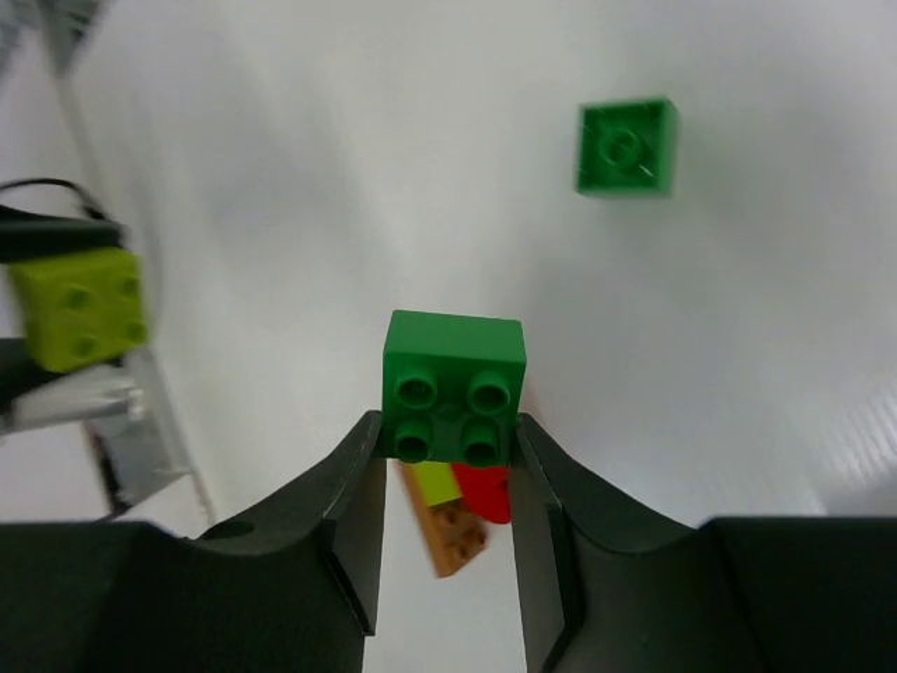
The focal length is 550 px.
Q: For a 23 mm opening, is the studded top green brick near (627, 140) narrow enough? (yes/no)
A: no
